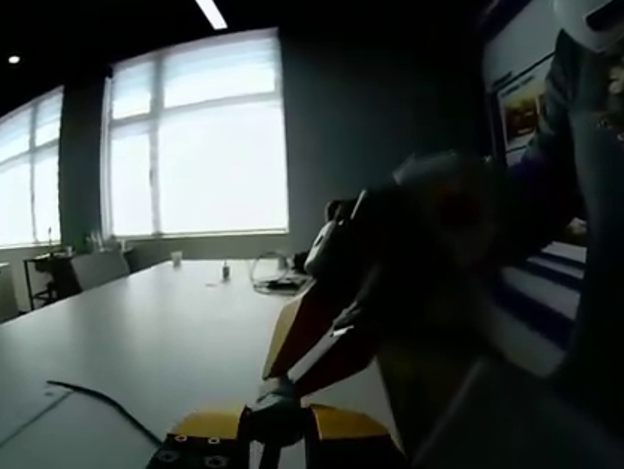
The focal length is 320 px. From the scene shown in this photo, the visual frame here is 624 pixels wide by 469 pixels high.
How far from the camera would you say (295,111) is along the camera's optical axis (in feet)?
7.95

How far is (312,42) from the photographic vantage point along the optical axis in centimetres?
236.0

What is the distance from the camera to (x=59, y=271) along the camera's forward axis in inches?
94.73

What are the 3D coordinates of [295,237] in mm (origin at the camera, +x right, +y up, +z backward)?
(-129, -23, -2491)

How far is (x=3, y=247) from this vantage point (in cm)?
285.2

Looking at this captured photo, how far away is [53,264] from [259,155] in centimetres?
235.2

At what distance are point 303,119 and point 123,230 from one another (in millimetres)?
2007

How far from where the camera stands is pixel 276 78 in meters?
2.48

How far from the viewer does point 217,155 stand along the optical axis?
2572 mm

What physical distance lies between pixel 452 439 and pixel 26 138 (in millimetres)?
4972

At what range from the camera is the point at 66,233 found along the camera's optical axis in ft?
9.14

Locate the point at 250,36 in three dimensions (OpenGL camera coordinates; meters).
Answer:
(-0.494, 1.814, -2.443)

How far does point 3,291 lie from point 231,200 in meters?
2.87

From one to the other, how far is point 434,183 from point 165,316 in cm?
91.6

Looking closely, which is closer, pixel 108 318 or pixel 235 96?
pixel 108 318

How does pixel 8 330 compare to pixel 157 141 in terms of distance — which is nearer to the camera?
pixel 8 330

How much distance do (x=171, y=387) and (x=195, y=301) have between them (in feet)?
1.97

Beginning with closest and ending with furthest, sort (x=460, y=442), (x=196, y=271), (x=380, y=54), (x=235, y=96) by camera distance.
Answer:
1. (x=460, y=442)
2. (x=196, y=271)
3. (x=380, y=54)
4. (x=235, y=96)

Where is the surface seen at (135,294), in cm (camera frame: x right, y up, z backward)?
(-72.1, -23.7, -113.8)

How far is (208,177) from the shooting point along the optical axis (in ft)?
8.52

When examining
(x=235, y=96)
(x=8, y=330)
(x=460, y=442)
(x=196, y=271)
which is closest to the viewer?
(x=460, y=442)

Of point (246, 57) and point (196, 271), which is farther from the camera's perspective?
point (246, 57)

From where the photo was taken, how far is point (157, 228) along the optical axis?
105.64 inches
